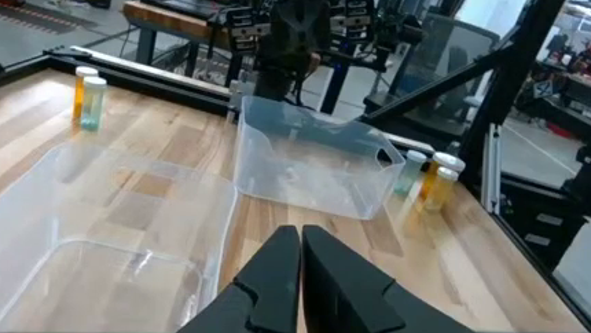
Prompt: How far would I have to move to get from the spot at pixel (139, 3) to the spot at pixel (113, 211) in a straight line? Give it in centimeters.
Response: I get 157.4 centimeters.

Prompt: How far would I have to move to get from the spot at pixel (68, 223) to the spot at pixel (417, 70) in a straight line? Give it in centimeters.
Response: I get 265.0 centimeters.

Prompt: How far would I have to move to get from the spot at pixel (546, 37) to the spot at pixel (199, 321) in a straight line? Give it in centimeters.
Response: I get 78.1 centimeters.

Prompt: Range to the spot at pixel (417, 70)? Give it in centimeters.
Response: It's roughly 277.0 centimeters from the lens.

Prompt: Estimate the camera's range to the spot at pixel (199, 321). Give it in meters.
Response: Approximately 0.062 meters.

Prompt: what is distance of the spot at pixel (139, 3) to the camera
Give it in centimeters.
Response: Roughly 174.3 centimeters.

